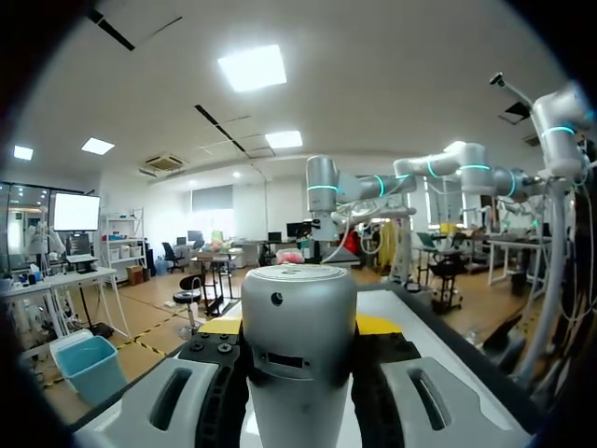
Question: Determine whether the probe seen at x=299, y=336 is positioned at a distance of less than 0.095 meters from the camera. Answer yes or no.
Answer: yes

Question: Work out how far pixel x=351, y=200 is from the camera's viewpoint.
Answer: 0.68 meters

